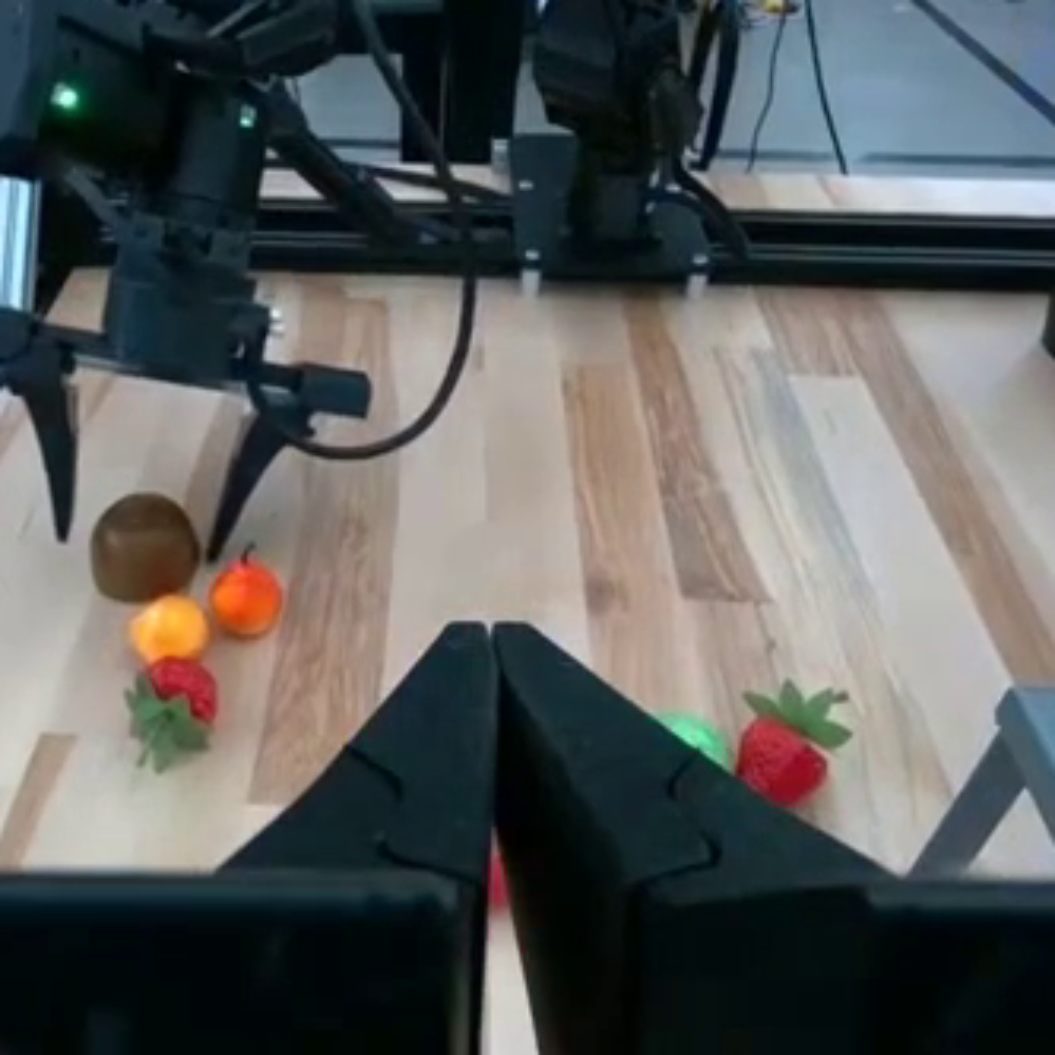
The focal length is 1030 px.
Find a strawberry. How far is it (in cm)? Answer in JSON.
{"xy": [784, 765], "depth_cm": 37.0}
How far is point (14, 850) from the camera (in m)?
0.37
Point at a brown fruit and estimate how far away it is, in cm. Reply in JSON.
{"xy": [144, 537], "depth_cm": 45.3}
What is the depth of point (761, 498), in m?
0.52
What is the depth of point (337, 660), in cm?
43.6
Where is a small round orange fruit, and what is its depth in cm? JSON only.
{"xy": [172, 628], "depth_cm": 41.6}
